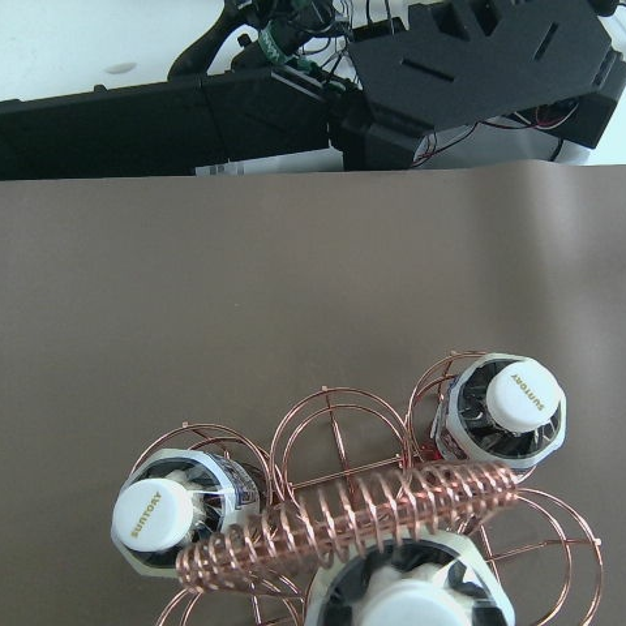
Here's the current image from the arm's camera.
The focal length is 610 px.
Input: 60 mm of clearance, enough for the cap located at <154, 509>? Answer yes or no.
Output: yes
